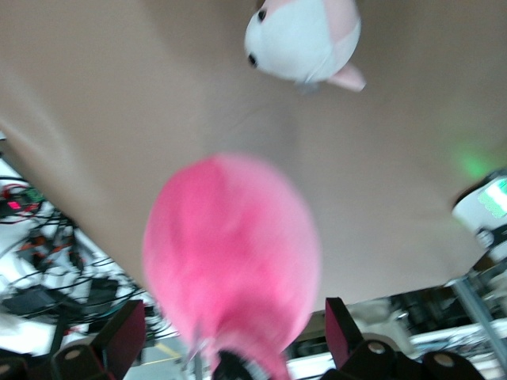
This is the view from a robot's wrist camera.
Q1. The toy seen at <302, 41> sideways from the fingers: how far, in centimetres? Return JSON. Use signs: + is right.
A1. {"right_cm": 5.5}

Q2. Is the toy seen at <302, 41> still farther away than 30 cm along the line the tool tip is pointing? Return JSON.
A2. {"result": false}

Q3. Tell me the up/down offset of the toy seen at <302, 41> relative to the end effector's line of sight in the wrist image. Use centimetres. Return JSON. Count down as positive.
A3. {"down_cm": -18.2}

